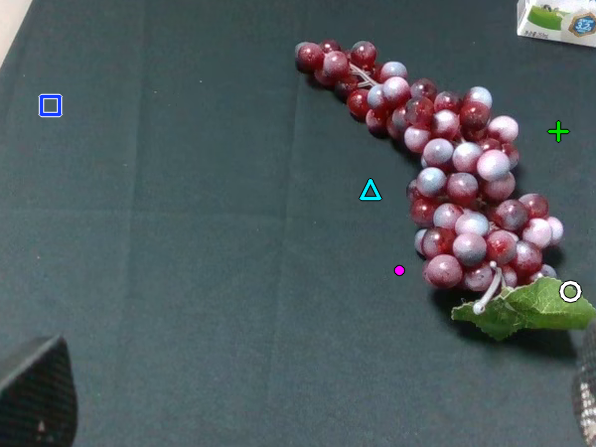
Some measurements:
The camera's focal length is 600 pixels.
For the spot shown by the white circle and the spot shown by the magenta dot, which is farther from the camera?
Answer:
The spot shown by the magenta dot
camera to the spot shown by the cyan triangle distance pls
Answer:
Roughly 41.6 cm
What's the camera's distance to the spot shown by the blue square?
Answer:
Roughly 44.6 cm
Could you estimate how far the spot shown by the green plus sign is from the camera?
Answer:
Roughly 44.7 cm
